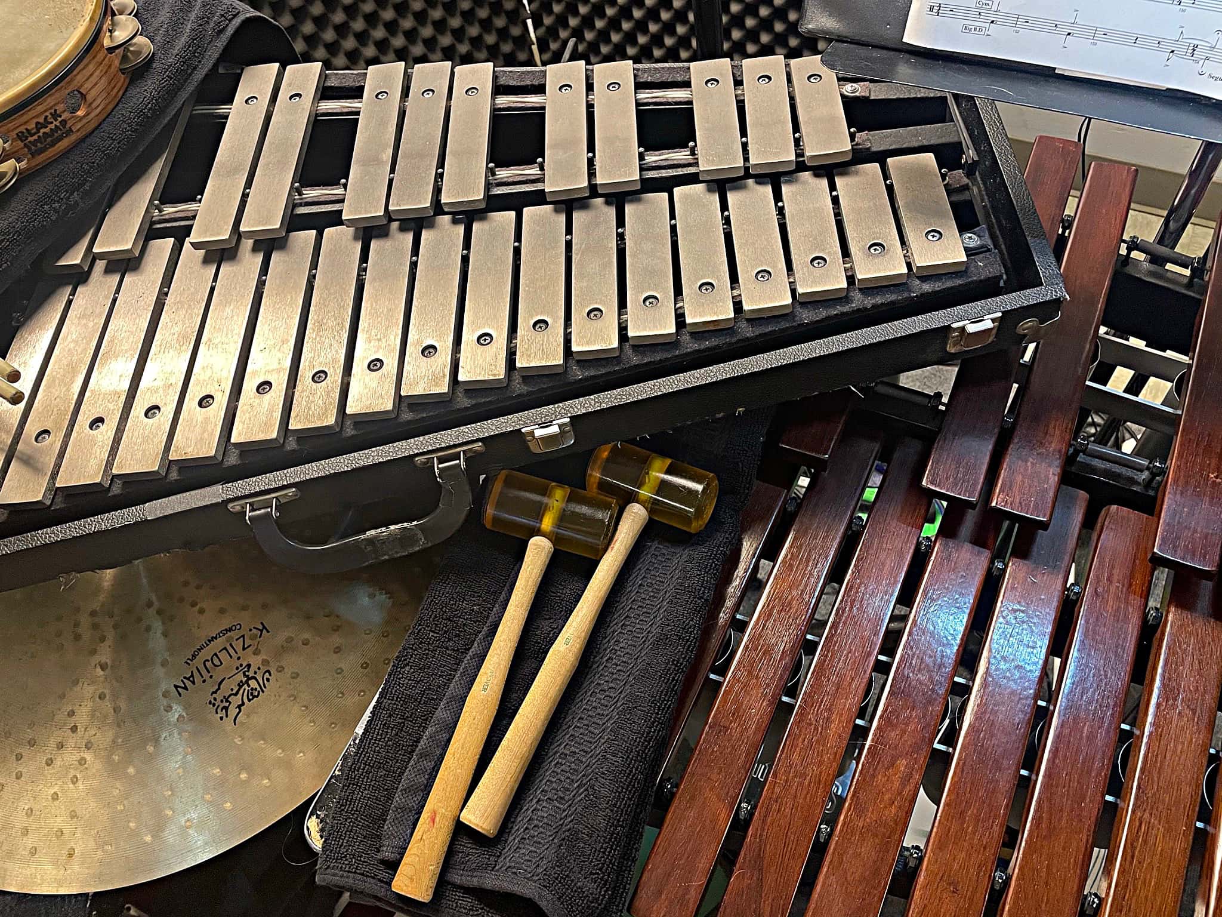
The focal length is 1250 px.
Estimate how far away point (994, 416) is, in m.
0.85
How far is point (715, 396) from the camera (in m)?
0.82
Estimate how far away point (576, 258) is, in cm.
84.7
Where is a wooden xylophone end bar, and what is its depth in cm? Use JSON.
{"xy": [997, 369], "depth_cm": 87.0}
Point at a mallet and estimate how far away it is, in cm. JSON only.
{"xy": [479, 709], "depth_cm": 78.5}
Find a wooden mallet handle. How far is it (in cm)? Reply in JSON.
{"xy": [469, 739], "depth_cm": 77.6}
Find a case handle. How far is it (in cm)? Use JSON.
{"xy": [366, 539], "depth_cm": 81.9}
